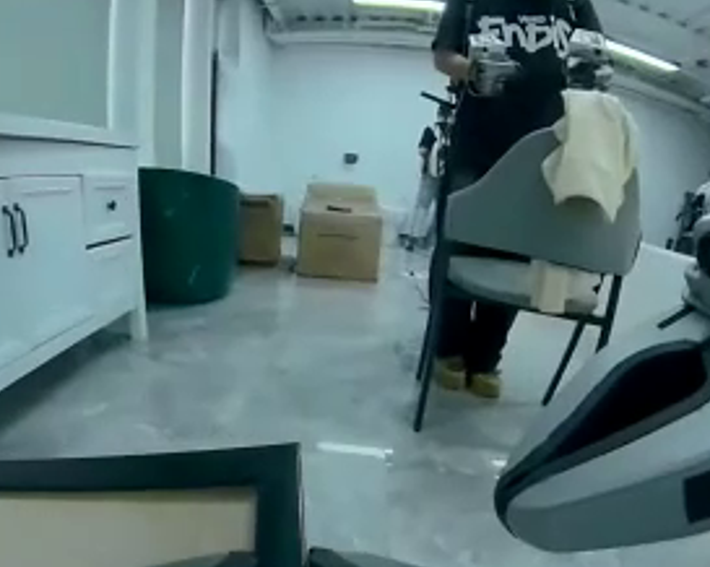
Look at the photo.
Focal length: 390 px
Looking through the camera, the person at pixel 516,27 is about 105.4 cm away.
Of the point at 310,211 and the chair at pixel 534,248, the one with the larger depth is the point at 310,211.
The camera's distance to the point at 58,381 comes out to 100.5 cm.
